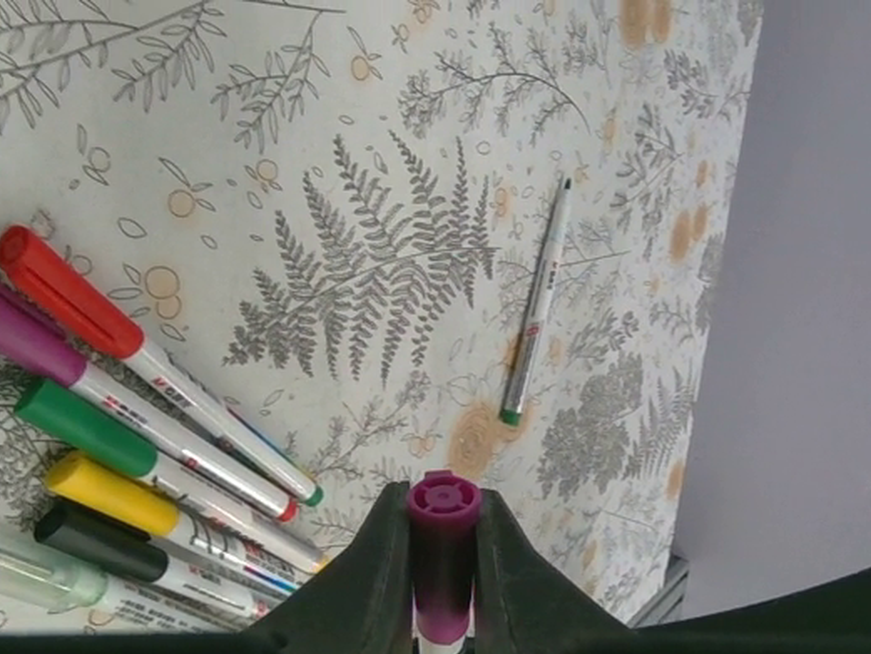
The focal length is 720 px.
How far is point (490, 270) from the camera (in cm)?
35.2
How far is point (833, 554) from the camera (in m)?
0.688
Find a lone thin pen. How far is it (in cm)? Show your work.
Location: (534, 301)
Opposite edges: (507, 424), (570, 179)
Apparent span = sqrt((570 - 507)**2 + (424 - 179)**2) = 253 px
Physical span ~ 13.7 cm
Depth = focal length * physical span / apparent span = 720 * 13.7 / 253 = 39.0 cm
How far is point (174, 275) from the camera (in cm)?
21.6
